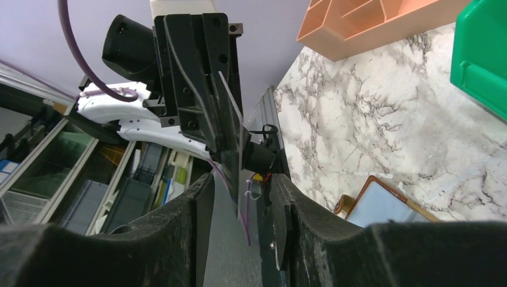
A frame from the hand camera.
In a selfie-style mirrored version of this photo, is the orange slotted desk organiser at (x=349, y=27) on the left side?

yes

If this photo were placed immediately to the left of another photo, would the orange slotted desk organiser at (x=349, y=27) be closer to the join than to this photo's outer edge?

yes

